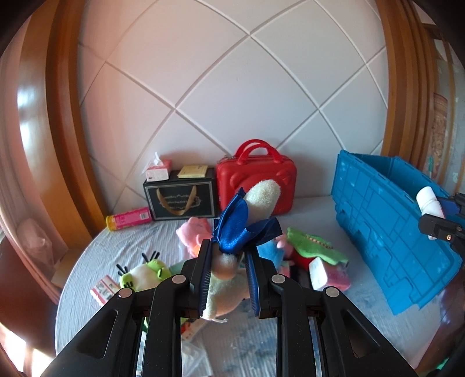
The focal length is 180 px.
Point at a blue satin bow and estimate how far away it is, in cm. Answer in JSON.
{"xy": [231, 233], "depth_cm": 9.5}
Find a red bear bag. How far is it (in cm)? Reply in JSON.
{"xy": [241, 170], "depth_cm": 60.7}
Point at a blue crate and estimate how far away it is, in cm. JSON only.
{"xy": [375, 190], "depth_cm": 39.1}
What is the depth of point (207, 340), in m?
0.332
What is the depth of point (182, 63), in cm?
51.8
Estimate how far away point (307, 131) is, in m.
0.697
